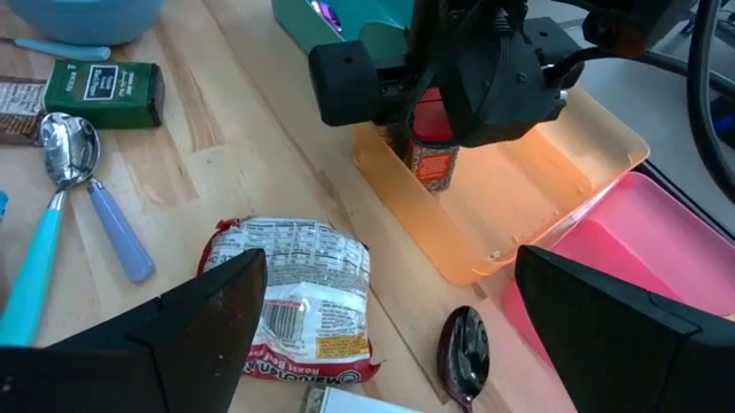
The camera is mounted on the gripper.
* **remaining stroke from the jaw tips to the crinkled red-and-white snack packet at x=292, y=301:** 109 millimetres
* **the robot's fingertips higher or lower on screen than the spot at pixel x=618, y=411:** higher
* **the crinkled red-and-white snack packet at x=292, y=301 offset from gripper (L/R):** 58 millimetres left
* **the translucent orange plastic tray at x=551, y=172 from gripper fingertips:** 372 millimetres
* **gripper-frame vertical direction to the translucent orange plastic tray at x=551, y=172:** down
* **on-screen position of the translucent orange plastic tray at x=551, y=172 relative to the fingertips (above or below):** above
